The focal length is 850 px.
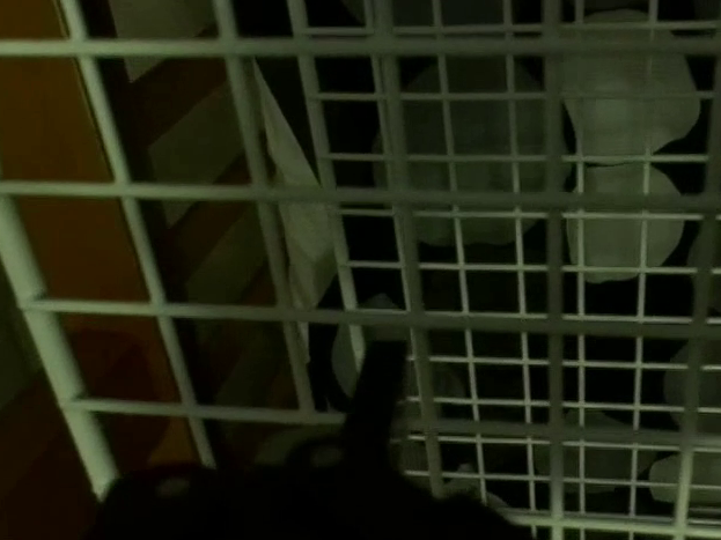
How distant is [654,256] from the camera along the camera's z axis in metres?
0.536

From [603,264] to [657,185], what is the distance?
64 millimetres

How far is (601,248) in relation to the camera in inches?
21.22

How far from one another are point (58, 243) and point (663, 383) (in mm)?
404

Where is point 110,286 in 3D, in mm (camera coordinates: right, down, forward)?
(-139, 9, 502)

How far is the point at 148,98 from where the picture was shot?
530mm

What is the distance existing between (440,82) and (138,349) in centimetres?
23.5

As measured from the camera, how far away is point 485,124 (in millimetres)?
512

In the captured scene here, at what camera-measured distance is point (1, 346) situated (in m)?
1.463

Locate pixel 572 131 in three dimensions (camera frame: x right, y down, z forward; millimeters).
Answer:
(130, -85, 510)

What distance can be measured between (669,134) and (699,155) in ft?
0.072

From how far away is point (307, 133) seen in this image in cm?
53.9

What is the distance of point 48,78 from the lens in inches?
17.35

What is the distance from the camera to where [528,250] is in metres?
0.543

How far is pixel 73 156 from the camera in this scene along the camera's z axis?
453 mm

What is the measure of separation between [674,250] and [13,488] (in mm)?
398

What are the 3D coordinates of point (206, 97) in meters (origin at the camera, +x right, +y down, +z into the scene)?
(-0.100, -0.114, 0.581)
